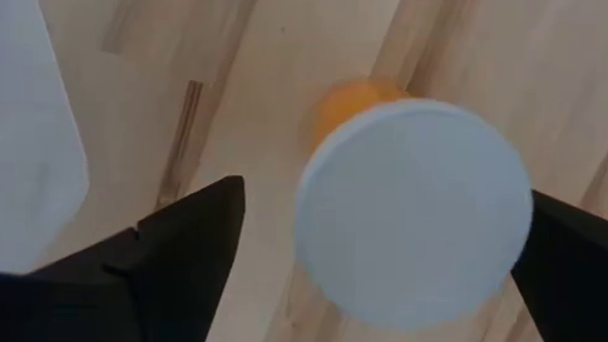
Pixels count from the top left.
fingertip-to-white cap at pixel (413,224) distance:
1.4 in
